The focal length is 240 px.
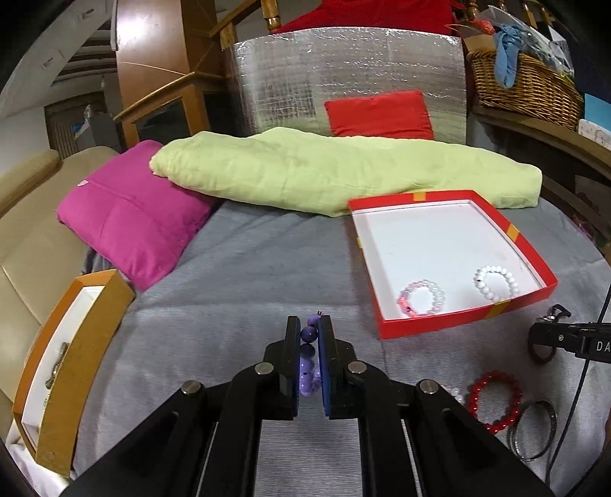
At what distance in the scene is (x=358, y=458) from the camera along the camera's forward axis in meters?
0.128

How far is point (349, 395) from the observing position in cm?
7.1

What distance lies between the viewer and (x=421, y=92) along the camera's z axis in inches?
26.94

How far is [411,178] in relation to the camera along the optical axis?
388 millimetres

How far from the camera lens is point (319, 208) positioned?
16.15 inches

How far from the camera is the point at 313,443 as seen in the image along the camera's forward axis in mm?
144

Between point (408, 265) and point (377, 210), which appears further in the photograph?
point (377, 210)

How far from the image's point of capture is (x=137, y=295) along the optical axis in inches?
12.80

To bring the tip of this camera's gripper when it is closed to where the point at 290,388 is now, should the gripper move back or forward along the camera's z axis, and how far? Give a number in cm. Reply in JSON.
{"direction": "back", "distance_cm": 5.6}

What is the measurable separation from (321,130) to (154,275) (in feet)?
2.759

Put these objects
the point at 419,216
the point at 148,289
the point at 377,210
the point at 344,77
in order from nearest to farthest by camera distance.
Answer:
the point at 148,289 < the point at 419,216 < the point at 377,210 < the point at 344,77

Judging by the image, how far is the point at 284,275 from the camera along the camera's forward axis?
0.313 meters

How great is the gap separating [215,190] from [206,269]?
0.508 feet

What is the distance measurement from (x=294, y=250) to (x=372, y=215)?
0.506 feet

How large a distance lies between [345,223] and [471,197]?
0.269 metres

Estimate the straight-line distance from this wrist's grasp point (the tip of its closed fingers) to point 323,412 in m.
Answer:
0.097

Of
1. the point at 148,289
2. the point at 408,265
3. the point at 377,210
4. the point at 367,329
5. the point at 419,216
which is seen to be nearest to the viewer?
the point at 367,329

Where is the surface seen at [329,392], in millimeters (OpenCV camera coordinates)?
(9, 45, 73)

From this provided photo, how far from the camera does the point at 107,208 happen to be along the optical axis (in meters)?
0.335

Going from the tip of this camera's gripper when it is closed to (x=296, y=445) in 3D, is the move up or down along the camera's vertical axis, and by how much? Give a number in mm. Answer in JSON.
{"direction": "down", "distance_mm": 110}

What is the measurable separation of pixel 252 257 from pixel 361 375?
0.302 metres

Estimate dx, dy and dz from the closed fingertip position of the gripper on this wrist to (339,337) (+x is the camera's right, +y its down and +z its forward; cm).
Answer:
(3.5, 4.0, 9.6)

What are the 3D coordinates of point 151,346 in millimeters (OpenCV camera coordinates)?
(-198, 108, 240)

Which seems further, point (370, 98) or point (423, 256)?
point (370, 98)

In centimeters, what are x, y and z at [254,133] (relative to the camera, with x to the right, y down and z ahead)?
(-22.4, -56.8, 90.4)

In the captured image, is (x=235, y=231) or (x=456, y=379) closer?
(x=456, y=379)

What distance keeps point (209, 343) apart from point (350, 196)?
12.65 inches
